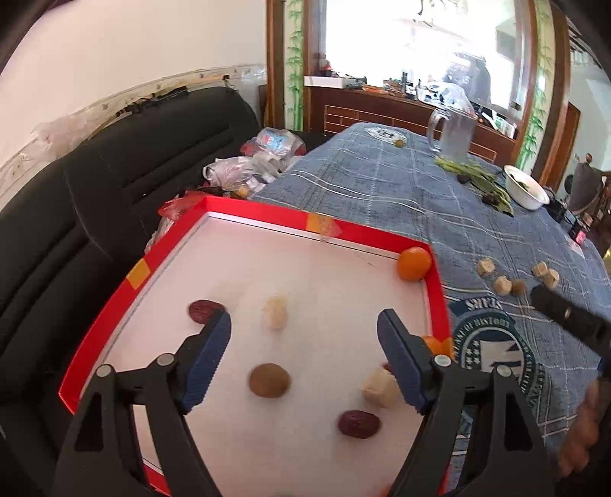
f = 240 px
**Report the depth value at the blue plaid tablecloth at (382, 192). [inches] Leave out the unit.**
13.5

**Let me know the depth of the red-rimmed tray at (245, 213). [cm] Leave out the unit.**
25.4

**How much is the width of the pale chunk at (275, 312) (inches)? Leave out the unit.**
0.7

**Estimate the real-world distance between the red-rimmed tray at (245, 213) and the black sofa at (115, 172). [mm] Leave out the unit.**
671

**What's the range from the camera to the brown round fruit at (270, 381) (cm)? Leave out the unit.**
12.4

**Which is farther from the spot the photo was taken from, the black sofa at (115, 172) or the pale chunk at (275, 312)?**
black sofa

